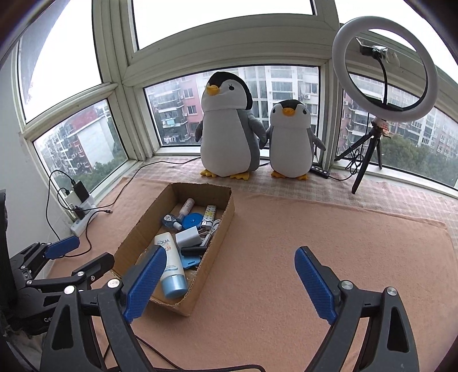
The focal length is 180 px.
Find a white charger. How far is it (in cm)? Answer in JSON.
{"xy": [187, 235], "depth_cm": 32.7}
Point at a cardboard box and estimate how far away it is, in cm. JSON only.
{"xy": [223, 217], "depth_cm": 32.3}
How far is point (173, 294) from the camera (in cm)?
24.4
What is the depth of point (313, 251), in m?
0.297
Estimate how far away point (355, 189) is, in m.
0.386
